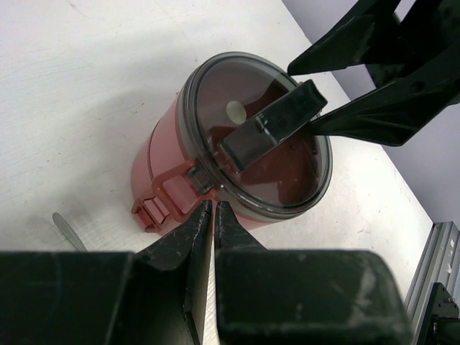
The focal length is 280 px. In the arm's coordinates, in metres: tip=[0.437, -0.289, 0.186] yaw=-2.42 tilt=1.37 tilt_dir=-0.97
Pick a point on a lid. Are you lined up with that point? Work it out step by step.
Lid: at (283, 181)
Spot straight below the gripper: (132, 255)
Offset right in the image ~ 0.068 m
Offset up in the image ~ 0.038 m
Image right, in the arm's axes = (cos(yaw), sin(yaw)) = (cos(-2.42), sin(-2.42)) = (-0.751, -0.661)
Image up, in the arm's axes = (-sin(yaw), cos(yaw)) = (0.661, -0.751)
Move = offset right * image right + offset up * image up = 0.068 * (-0.751, -0.661) + 0.038 * (0.661, -0.751) = (-0.026, -0.073) m
New position = tip + move = (0.437, -0.289) + (-0.026, -0.073) = (0.411, -0.362) m
Length of the move = sqrt((-0.026)**2 + (-0.073)**2) = 0.077 m
Lined up (within 0.02 m)? 0.077 >= 0.02, so no
